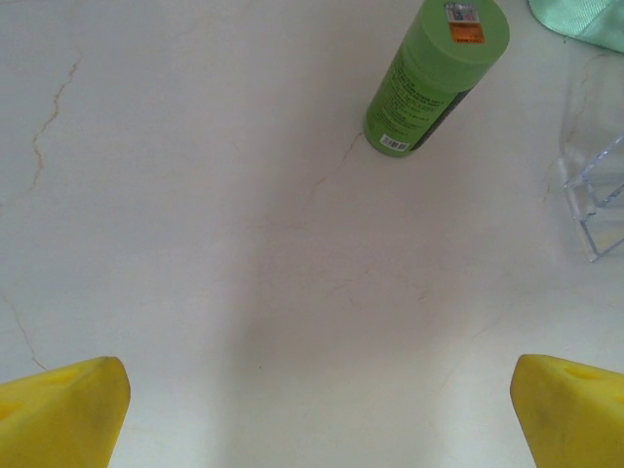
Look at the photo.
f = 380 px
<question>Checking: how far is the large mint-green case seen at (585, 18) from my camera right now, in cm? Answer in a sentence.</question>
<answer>The large mint-green case seen at (585, 18) lies at roughly 32.6 centimetres from the camera.</answer>
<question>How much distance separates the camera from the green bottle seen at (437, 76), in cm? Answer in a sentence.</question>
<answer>The green bottle seen at (437, 76) lies at roughly 20.0 centimetres from the camera.</answer>
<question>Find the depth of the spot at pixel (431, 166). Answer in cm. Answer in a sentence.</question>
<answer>Measured from the camera, the spot at pixel (431, 166) is 29.1 centimetres away.</answer>
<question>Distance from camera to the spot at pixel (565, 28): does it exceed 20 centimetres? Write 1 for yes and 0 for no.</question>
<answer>1</answer>
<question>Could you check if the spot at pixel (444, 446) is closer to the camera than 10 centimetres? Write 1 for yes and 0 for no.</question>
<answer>0</answer>
